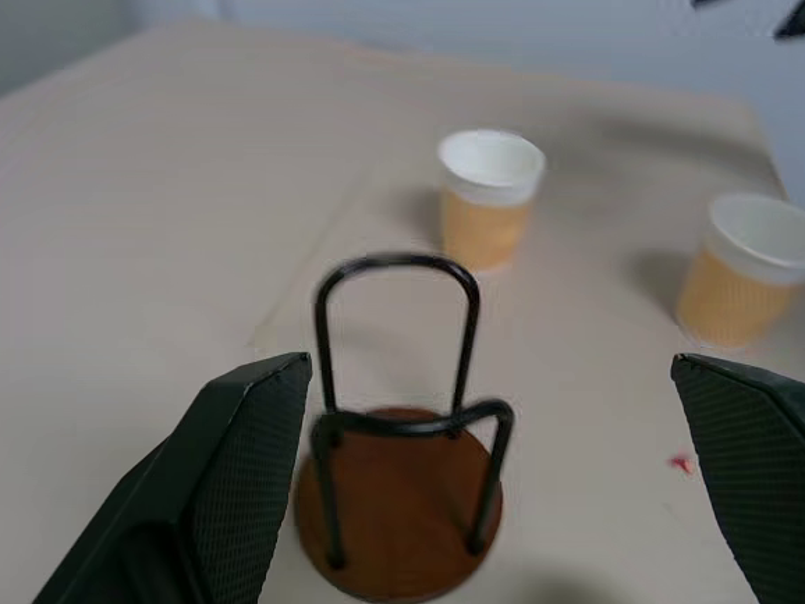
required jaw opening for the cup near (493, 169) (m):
0.060
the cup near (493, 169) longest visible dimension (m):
0.097
